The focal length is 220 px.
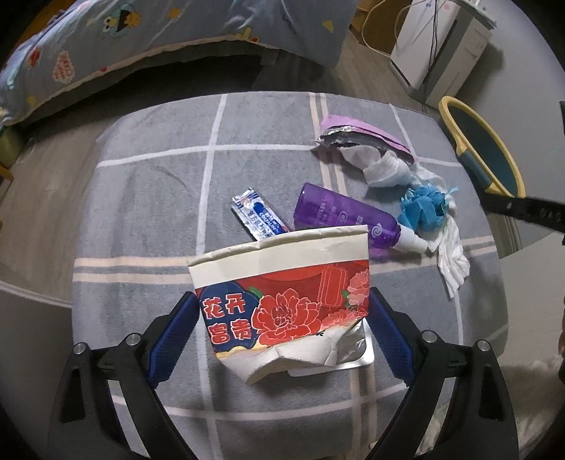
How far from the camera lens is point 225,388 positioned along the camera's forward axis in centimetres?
12.7

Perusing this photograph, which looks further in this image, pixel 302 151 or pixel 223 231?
pixel 302 151

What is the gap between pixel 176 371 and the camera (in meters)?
0.13

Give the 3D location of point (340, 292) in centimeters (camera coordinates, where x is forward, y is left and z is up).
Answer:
(10.2, -2.8, -3.1)

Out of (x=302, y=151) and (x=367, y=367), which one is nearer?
(x=367, y=367)

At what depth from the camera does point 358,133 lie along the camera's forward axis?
19.7cm

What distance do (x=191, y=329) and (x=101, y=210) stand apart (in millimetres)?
171

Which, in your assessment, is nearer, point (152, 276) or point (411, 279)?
point (152, 276)

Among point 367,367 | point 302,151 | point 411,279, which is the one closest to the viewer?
point 367,367

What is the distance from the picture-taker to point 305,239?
0.347ft

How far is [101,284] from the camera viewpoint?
0.465 ft

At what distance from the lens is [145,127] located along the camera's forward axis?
0.21 meters

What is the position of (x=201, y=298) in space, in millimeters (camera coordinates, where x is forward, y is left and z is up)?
(108, 44, -37)

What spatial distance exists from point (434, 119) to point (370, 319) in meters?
0.37

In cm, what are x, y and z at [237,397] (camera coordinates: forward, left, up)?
(12.5, 3.4, -12.4)

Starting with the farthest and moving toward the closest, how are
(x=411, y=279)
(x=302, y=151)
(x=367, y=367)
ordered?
(x=302, y=151), (x=411, y=279), (x=367, y=367)

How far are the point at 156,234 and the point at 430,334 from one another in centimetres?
20.1

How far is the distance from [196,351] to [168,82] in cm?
87.2

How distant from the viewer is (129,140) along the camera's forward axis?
0.20m

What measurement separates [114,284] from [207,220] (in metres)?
0.10

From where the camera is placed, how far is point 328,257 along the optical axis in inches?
4.09

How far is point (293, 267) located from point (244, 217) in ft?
0.27

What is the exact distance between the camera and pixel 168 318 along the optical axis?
0.08 meters
